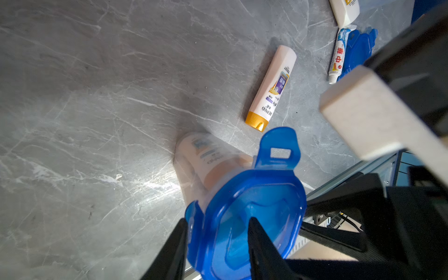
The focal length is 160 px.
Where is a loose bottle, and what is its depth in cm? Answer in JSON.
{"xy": [271, 84], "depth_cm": 22.7}
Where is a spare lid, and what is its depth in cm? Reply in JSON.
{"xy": [361, 46], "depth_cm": 31.6}
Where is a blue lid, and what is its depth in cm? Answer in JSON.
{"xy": [254, 205], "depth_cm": 9.8}
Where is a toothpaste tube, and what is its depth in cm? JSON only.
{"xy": [337, 53], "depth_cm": 29.1}
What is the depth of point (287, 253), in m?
0.12
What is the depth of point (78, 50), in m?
0.15
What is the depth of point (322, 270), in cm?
8.2
